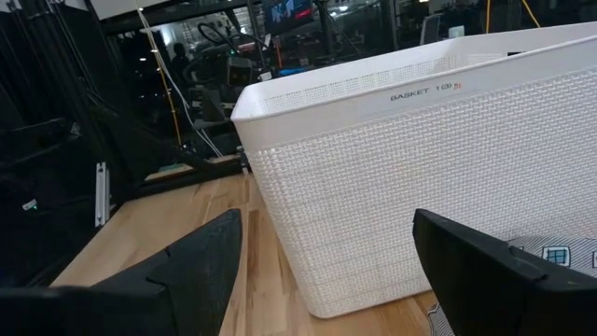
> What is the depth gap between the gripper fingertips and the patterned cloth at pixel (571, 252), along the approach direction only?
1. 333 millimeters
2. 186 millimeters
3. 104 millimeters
3
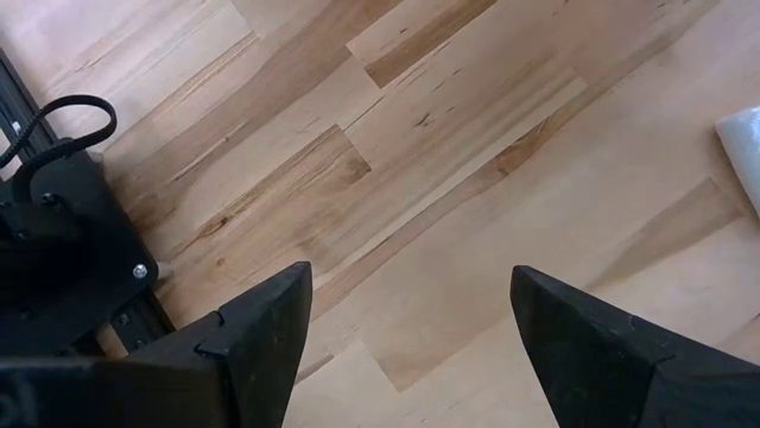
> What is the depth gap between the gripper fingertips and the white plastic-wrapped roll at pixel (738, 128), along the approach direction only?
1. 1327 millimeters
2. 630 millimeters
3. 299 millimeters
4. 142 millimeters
4
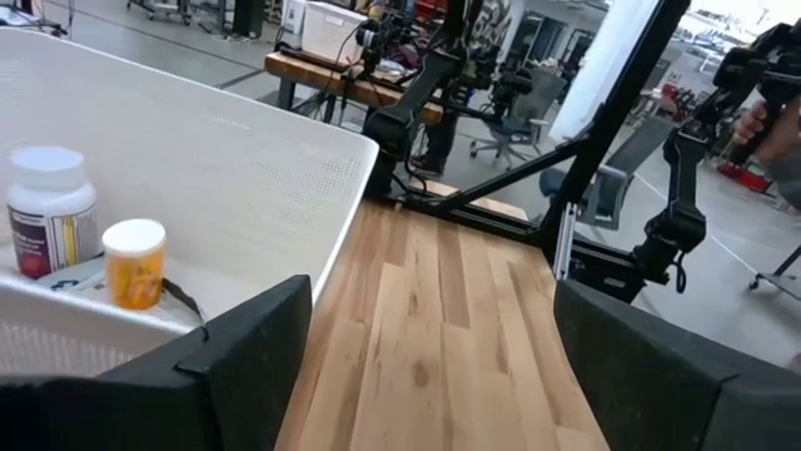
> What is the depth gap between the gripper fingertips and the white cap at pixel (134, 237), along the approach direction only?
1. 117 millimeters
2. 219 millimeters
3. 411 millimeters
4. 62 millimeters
2
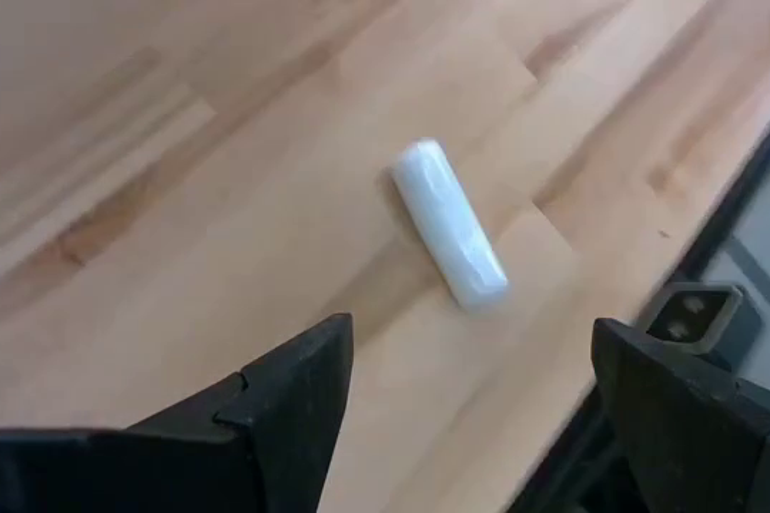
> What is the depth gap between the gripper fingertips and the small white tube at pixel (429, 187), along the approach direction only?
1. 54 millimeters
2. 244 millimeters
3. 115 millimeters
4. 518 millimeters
3
